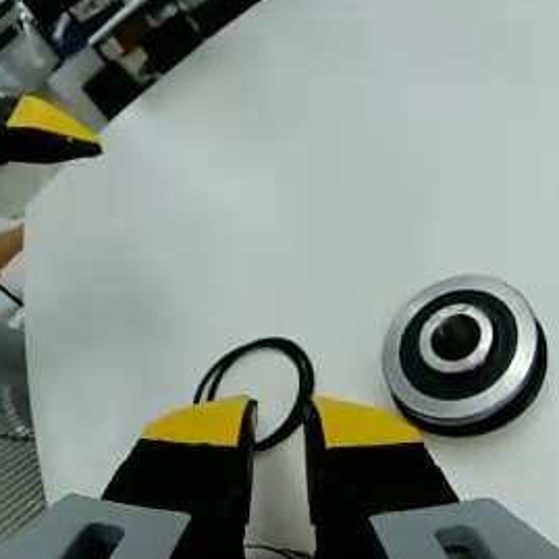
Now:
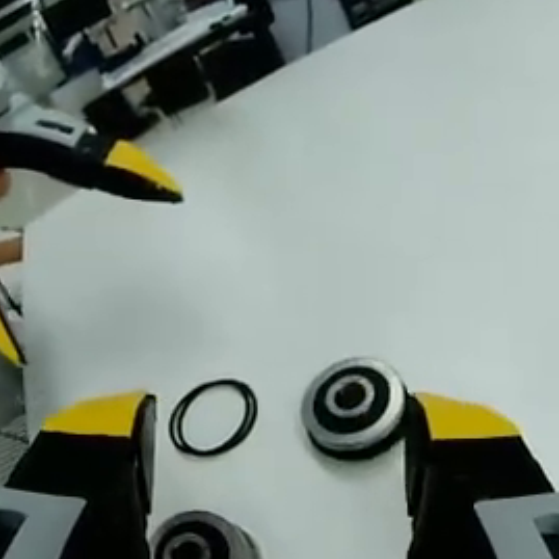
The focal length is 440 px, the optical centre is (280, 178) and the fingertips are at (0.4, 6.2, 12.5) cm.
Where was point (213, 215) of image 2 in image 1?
[207, 159]
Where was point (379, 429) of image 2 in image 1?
[510, 385]
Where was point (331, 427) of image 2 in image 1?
[432, 390]
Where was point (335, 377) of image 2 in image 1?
[427, 311]
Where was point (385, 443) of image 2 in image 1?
[516, 403]
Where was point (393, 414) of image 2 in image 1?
[526, 358]
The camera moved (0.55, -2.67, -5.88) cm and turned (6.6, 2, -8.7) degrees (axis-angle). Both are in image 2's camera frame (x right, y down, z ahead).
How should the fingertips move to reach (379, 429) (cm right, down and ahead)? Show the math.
Match in image 1: (510, 385)
Lens distortion: too large to triangulate
Depth ~ 13.9 cm
Right of the camera ~ 3.6 cm
Down from the camera ~ 9.2 cm
From the fingertips = (right, down, depth) - fingertips = (3.6, 9.2, 13.9) - (0.4, 6.2, 12.5) = (3.2, 3.0, 1.4) cm
If I closed now, would that point be between the fingertips? no
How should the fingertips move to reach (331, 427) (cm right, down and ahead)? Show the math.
Match in image 1: (432, 390)
Lens distortion: too large to triangulate
Depth ~ 14.7 cm
Right of the camera ~ 1.9 cm
Down from the camera ~ 9.4 cm
From the fingertips = (right, down, depth) - fingertips = (1.9, 9.4, 14.7) - (0.4, 6.2, 12.5) = (1.5, 3.2, 2.2) cm
If I closed now, would that point be between the fingertips? no
